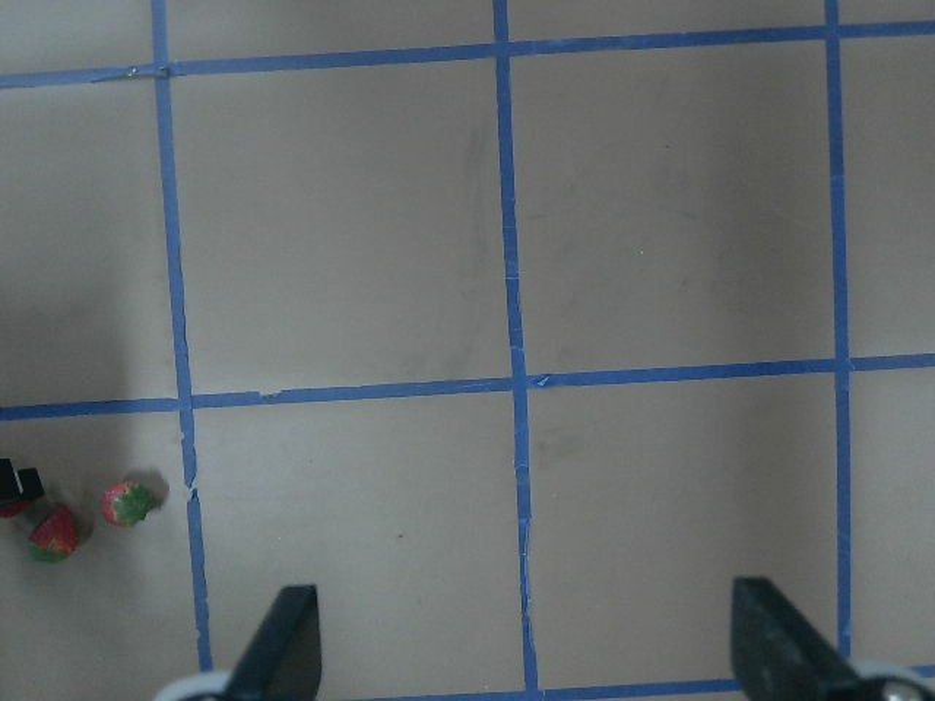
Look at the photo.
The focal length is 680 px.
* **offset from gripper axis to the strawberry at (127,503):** 25 centimetres left, 8 centimetres down
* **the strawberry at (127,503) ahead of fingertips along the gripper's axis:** 30 centimetres
